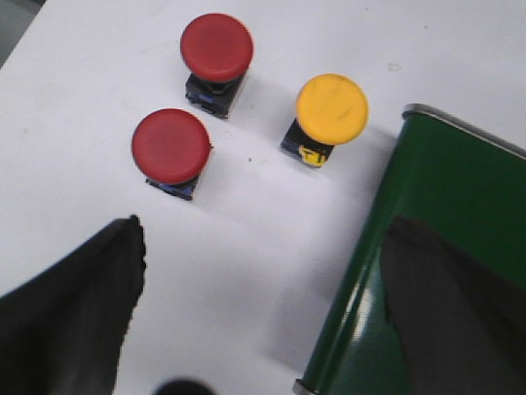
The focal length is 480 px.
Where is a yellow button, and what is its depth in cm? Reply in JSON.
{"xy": [330, 106], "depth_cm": 24.7}
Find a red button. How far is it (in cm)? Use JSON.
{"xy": [216, 43], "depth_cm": 24.9}
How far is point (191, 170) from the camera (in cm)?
23.4
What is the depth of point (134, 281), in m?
0.116
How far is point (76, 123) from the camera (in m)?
0.308
